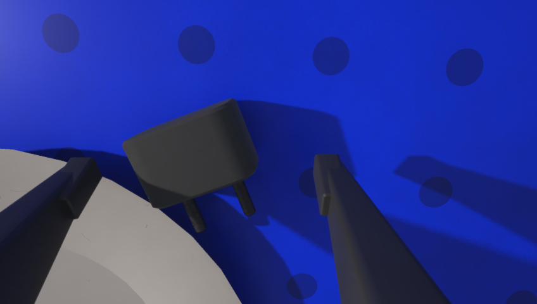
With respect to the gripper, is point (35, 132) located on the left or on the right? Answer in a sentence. Aligning the TCP with point (35, 132) requires a shift to the left.
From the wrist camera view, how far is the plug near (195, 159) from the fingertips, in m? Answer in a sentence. The gap from the gripper tips to the plug near (195, 159) is around 0.006 m.
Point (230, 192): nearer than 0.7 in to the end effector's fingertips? no
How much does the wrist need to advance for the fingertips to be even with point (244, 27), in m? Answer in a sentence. The forward offset of point (244, 27) from the gripper's fingertips along the gripper's pointing direction is 0.036 m.
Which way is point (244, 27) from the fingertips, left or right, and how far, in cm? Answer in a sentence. To be in line with point (244, 27), the fingertips should slide 1.2 cm right.
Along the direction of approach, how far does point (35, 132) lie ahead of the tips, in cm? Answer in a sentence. Depth-wise, along the approach, point (35, 132) lies in front of the fingers by 2.4 cm.
